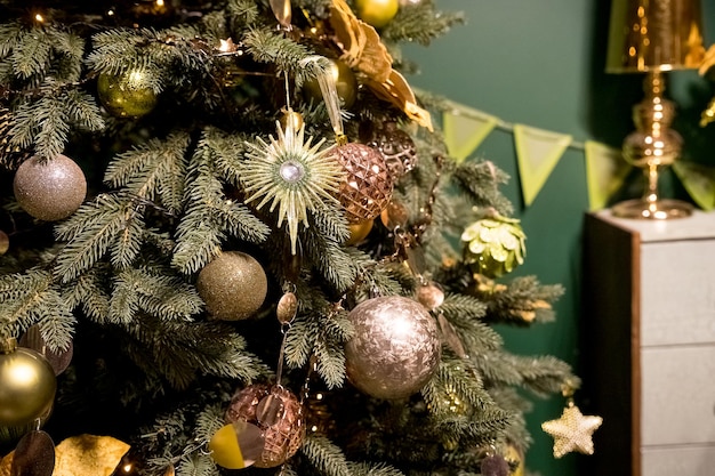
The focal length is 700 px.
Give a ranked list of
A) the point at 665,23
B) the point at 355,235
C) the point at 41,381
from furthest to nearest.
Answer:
the point at 665,23 > the point at 355,235 > the point at 41,381

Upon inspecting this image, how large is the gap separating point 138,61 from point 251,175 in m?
0.19

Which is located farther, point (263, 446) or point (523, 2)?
point (523, 2)

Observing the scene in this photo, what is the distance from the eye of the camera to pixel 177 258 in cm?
72

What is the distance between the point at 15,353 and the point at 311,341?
31cm

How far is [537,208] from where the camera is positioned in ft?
5.10

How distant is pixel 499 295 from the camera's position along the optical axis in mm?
1152

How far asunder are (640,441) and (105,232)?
3.33 feet

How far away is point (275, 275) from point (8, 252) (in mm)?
373

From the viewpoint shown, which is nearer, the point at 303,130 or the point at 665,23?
the point at 303,130

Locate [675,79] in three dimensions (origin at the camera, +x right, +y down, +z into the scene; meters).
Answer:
(0.69, -0.34, 1.52)

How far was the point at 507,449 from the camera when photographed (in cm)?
106

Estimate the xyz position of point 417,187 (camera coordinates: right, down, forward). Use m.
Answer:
(0.09, -0.07, 1.03)

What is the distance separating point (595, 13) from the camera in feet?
4.90

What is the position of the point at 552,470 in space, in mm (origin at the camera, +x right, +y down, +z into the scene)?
(447, 535, 1606)

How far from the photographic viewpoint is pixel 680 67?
1344 mm

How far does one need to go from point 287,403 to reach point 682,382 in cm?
82

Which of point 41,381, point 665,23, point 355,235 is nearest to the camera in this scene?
point 41,381

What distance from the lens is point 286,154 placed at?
2.36ft

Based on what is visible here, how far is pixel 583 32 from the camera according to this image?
150 cm

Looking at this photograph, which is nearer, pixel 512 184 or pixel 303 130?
pixel 303 130

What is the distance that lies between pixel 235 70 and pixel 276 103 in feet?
0.27

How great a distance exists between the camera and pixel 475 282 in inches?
43.9
